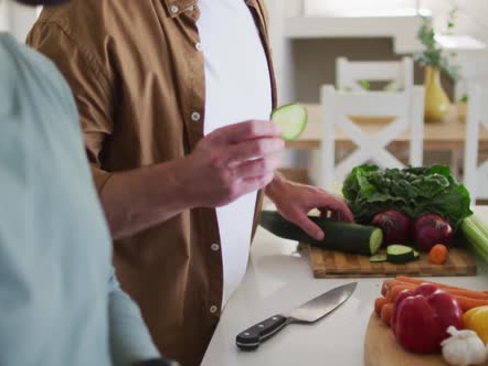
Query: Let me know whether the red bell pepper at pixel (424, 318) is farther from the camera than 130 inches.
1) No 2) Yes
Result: 1) No
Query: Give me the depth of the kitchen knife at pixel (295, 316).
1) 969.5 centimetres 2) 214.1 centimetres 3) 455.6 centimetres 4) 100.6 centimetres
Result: 2) 214.1 centimetres
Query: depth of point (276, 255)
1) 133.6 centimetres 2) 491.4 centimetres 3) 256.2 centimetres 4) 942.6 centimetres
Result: 3) 256.2 centimetres
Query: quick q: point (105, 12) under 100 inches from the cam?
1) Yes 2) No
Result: 1) Yes
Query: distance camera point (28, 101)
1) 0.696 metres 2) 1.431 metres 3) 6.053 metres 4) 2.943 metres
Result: 2) 1.431 metres
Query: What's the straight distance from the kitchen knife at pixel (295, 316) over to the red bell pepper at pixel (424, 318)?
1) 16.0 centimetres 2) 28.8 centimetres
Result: 2) 28.8 centimetres
